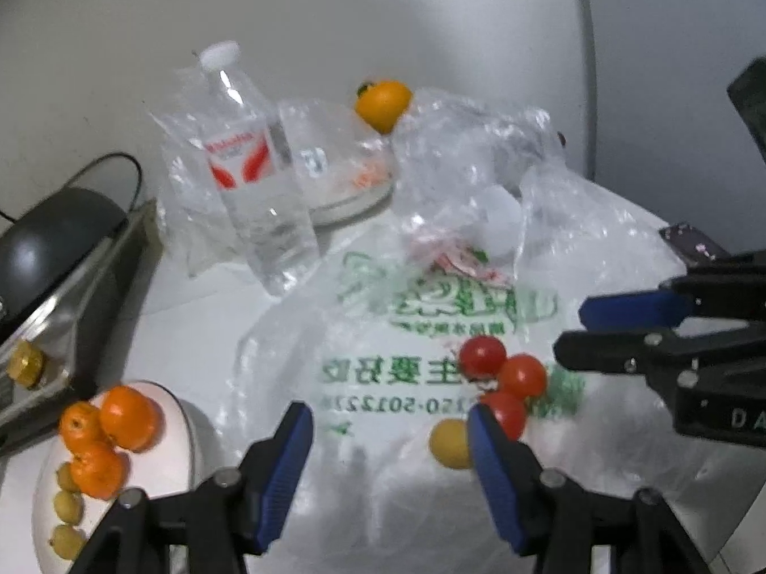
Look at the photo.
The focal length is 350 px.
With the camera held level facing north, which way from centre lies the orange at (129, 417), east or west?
West.
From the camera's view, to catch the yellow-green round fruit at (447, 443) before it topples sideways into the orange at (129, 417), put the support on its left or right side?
Left.
